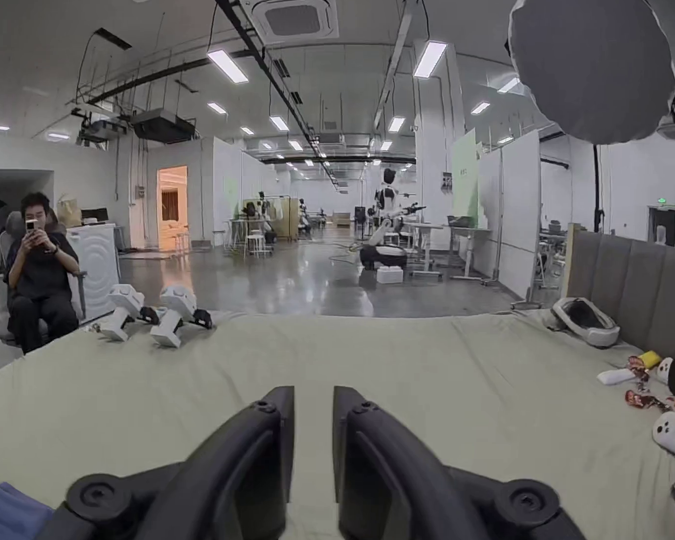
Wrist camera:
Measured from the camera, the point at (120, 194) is 560 centimeters away.
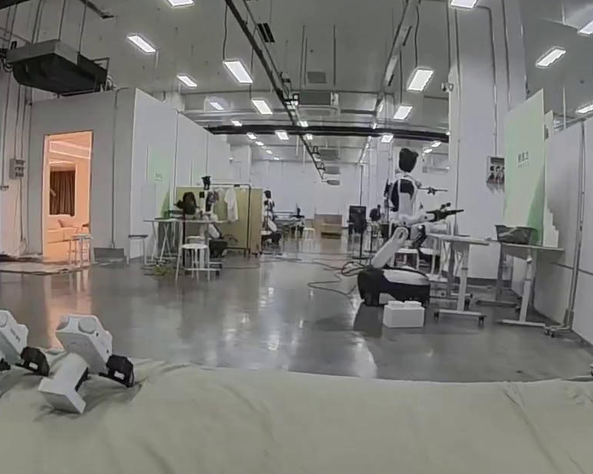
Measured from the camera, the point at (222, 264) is 640 centimeters away.
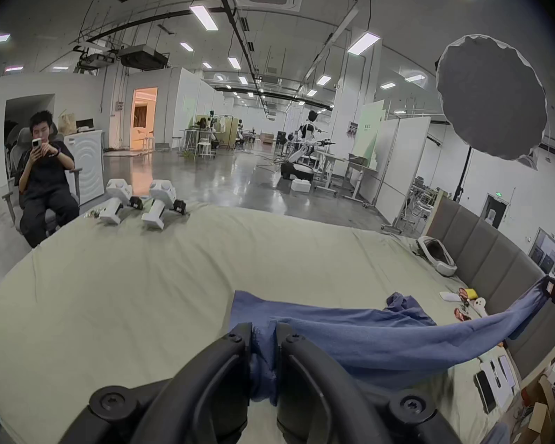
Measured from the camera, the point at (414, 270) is 77 centimeters away.
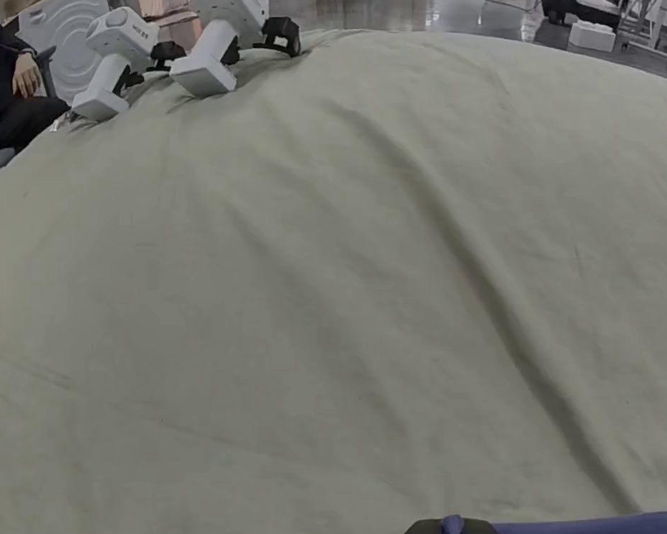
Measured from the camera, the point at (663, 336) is 17 centimeters away.
